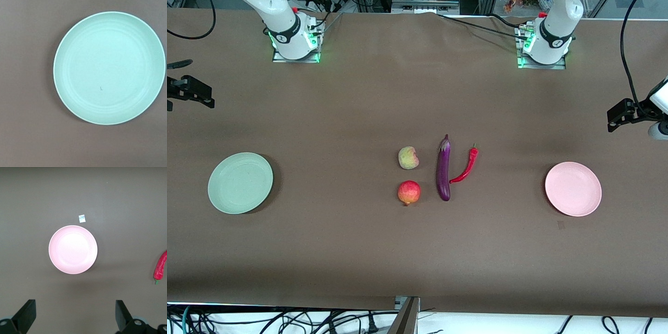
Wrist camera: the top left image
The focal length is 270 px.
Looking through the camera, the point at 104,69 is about 22.7 in away.
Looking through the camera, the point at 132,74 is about 23.0 in away.
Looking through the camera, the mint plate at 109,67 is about 22.7 in away.
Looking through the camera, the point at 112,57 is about 22.6 in away.
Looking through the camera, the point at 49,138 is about 23.0 in away.
